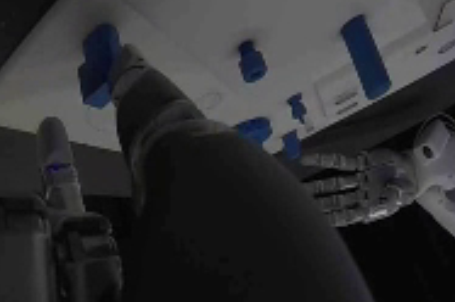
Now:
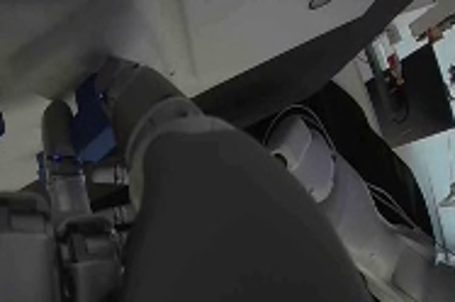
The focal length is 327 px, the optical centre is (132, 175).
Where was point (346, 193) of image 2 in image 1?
out of view
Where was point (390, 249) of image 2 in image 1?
out of view
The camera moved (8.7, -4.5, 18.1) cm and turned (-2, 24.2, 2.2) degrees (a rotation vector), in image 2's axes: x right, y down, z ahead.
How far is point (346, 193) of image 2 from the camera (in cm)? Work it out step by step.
Match in image 1: out of view, so can't triangulate
Depth by eye ~ 38.5 cm
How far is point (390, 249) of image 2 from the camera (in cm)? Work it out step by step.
Match in image 1: out of view, so can't triangulate
Depth by eye ~ 41.6 cm
